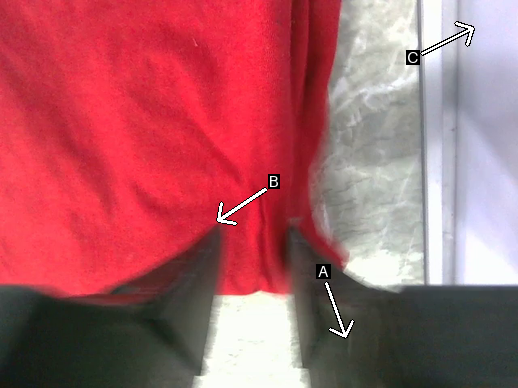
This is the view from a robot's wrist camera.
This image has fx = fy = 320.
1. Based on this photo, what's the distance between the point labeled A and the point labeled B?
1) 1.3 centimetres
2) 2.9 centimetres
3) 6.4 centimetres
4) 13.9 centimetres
4
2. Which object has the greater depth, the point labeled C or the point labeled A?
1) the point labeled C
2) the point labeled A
1
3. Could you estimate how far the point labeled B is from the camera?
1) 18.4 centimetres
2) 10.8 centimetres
1
